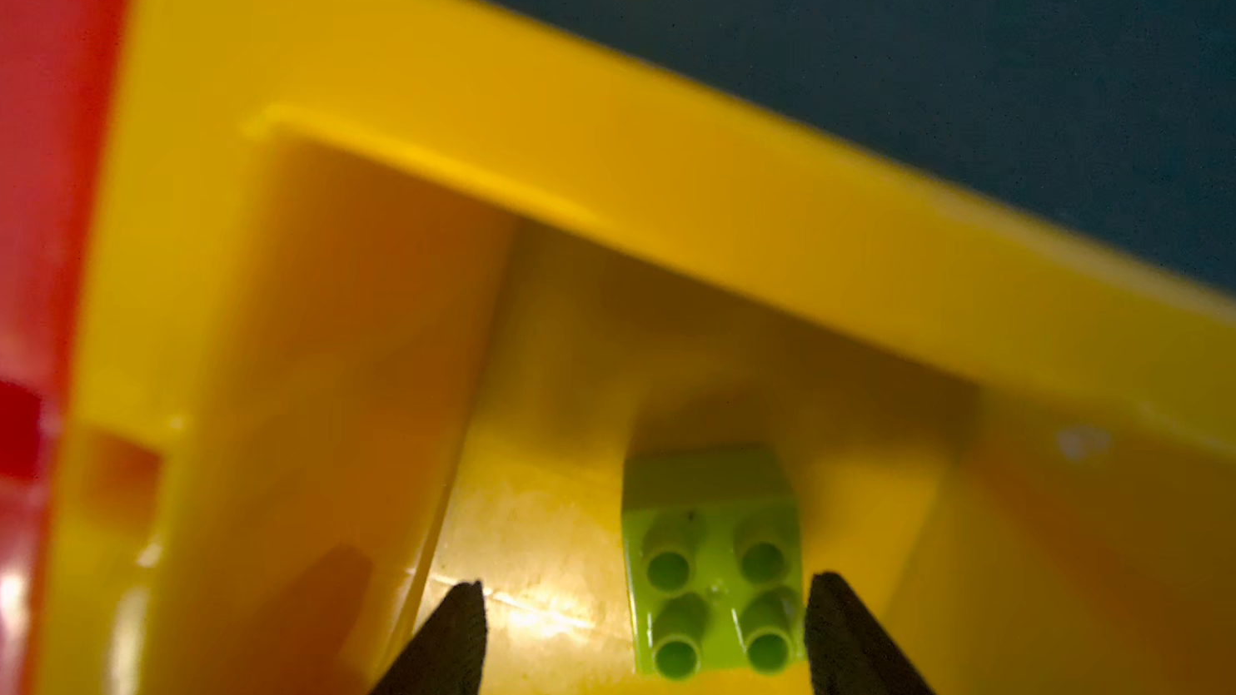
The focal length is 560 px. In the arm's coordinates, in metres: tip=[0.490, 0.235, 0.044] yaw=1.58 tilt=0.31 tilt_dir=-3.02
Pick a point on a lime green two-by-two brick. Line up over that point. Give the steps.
Lime green two-by-two brick: pixel (714, 564)
Where the gripper would land: (623, 593)
Gap right in the picture ≈ 0.016 m
Gap up in the picture ≈ 0.005 m
Picture right, in the arm's axes = (cos(yaw), sin(yaw)) = (cos(1.58), sin(1.58)) = (-0.009, 1.000)
Picture up, in the arm's axes = (-sin(yaw), cos(yaw)) = (-1.000, -0.009)
Move = gap right · picture right + gap up · picture up = 0.016 · (-0.009, 1.000) + 0.005 · (-1.000, -0.009) = (-0.005, 0.016) m
New position = tip + move = (0.490, 0.235) + (-0.005, 0.016) = (0.485, 0.251) m
Length of the move = √((-0.005)² + 0.016²) = 0.017 m
Lined up before the move (within 0.02 m)? 0.017 < 0.02, so yes
